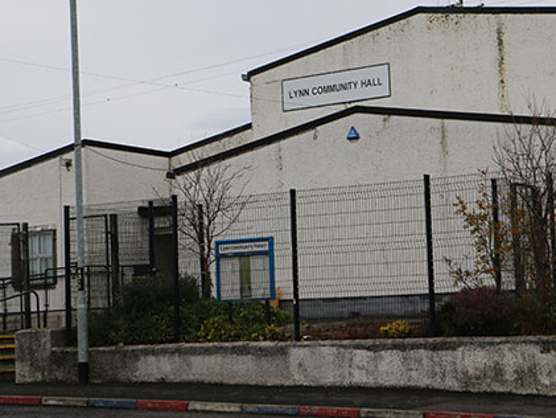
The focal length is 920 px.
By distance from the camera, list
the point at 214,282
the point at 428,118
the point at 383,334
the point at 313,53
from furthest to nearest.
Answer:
the point at 313,53
the point at 428,118
the point at 214,282
the point at 383,334

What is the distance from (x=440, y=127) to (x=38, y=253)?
40.3ft

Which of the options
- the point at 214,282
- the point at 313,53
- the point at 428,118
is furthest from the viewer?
the point at 313,53

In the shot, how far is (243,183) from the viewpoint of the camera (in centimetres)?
2405

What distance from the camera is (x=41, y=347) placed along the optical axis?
16167mm

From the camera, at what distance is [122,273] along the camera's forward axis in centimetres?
1695

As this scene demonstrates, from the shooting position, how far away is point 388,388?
13.4 meters

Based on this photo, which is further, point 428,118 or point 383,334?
point 428,118

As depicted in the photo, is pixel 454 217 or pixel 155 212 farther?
pixel 155 212

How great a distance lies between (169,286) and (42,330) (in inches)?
92.9

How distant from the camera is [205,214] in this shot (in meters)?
20.3

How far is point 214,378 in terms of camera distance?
48.4 ft

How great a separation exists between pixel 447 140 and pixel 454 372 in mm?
9152

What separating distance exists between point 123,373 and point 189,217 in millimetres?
3390

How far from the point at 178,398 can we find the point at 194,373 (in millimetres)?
1672

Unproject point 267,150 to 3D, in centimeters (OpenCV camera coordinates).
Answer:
(-27, -151, 2376)

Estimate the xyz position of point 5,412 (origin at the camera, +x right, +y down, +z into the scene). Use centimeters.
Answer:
(-383, 285, 1321)

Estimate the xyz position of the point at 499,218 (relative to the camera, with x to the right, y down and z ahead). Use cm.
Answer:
(341, 15, 1413)

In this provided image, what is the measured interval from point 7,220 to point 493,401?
62.1 feet

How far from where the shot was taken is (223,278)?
616 inches

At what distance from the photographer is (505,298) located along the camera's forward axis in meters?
13.3

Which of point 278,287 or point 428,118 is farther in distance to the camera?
point 428,118

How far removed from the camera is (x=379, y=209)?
14.9 m
